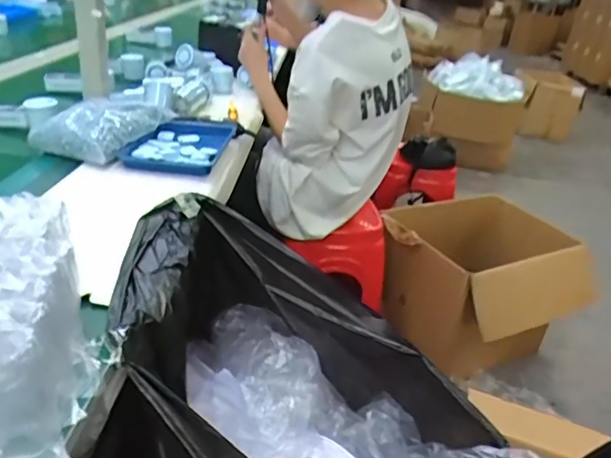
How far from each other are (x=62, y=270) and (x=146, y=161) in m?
0.434

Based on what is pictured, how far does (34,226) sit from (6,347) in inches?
6.35

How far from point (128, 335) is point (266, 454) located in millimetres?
231

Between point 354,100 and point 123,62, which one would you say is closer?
point 354,100

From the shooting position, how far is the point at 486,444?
2.221 feet

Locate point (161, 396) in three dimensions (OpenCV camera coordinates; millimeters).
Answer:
(-141, 164, 514)

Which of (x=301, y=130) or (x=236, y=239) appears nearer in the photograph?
(x=236, y=239)

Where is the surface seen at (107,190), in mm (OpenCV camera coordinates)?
(-325, -64, 863)

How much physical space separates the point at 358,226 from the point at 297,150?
25.1cm

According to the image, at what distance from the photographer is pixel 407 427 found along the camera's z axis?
0.764 metres

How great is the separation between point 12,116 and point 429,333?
1.242 metres

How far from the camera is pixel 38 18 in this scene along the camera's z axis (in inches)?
90.64

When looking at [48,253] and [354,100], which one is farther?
[354,100]

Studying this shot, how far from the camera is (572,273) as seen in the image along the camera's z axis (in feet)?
4.778

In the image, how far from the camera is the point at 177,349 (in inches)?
23.12

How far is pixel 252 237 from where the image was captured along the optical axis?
81.0 centimetres

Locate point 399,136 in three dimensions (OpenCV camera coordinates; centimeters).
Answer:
(24.2, -23.8, 135.1)

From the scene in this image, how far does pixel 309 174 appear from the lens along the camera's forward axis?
4.150 feet

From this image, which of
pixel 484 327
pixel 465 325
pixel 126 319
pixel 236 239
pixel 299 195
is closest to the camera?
pixel 126 319

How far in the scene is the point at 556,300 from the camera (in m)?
1.408

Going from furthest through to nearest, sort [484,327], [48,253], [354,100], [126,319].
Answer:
[484,327], [354,100], [126,319], [48,253]

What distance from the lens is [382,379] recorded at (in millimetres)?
775

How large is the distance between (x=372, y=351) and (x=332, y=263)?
63.1 cm
